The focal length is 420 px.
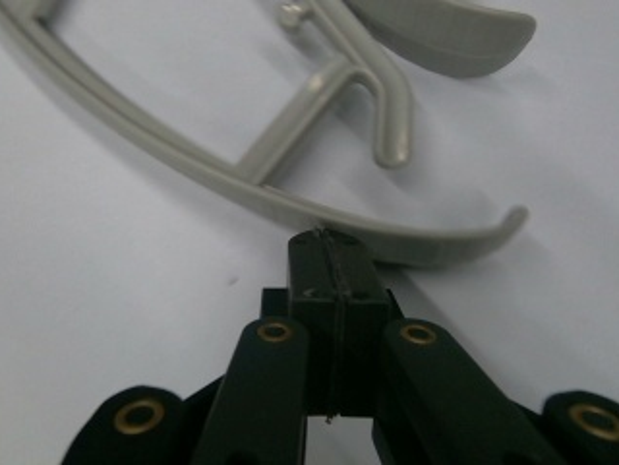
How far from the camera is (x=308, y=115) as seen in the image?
13.3 cm

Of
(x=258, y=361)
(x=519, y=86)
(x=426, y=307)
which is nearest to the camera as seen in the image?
(x=258, y=361)

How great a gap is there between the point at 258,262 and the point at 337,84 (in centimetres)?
6.0

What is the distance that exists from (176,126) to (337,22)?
5.9 centimetres

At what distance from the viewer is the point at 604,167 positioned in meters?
0.131

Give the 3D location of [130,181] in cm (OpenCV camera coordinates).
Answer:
(-5.6, -1.6, 12.7)

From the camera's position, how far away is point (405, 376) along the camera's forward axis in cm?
6.2

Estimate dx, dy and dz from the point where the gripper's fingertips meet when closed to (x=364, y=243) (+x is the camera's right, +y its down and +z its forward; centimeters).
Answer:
(1.1, -0.4, -1.7)

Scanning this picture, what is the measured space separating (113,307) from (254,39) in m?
0.100

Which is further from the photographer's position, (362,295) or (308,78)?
(308,78)

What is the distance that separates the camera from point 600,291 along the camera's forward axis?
0.389ft

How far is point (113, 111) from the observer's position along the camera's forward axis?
132 millimetres

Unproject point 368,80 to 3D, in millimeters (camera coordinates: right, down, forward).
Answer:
(18, -47, 131)

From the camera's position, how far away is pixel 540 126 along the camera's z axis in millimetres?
135

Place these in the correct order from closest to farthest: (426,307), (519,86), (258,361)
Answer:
1. (258,361)
2. (426,307)
3. (519,86)

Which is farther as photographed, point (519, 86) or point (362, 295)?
point (519, 86)

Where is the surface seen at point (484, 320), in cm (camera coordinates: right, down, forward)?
(4.7, 2.4, 11.6)

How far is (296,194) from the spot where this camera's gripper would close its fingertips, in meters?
0.023

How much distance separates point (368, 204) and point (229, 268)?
1.76 inches

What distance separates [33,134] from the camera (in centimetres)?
13.2

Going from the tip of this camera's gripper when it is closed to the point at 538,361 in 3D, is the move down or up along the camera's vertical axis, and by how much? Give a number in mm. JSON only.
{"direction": "down", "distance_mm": 27}

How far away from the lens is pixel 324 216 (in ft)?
0.311

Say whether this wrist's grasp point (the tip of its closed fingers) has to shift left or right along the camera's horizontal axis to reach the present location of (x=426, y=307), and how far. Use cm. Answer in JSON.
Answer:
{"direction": "right", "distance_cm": 3.1}

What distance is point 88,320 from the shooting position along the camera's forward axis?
0.372 feet

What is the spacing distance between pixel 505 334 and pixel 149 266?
0.099 meters
